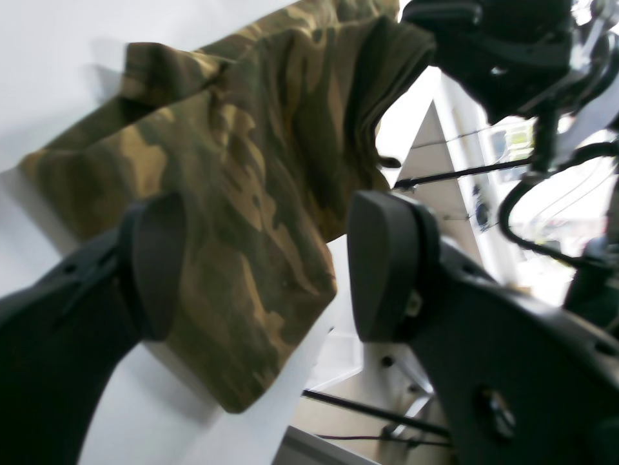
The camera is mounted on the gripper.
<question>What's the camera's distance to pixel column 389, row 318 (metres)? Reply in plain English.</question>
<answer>Pixel column 389, row 318 is at a depth of 0.087 m.</answer>
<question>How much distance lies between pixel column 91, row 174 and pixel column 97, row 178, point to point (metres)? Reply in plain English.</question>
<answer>The straight-line distance between pixel column 91, row 174 and pixel column 97, row 178 is 0.003 m.</answer>
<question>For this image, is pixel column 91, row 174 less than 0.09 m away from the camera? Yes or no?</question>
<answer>No.</answer>
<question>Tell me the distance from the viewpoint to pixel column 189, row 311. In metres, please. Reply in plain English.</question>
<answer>The distance between the lens and pixel column 189, row 311 is 0.225 m.</answer>
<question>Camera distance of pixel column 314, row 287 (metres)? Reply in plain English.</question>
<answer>The estimated depth of pixel column 314, row 287 from the camera is 0.306 m.</answer>
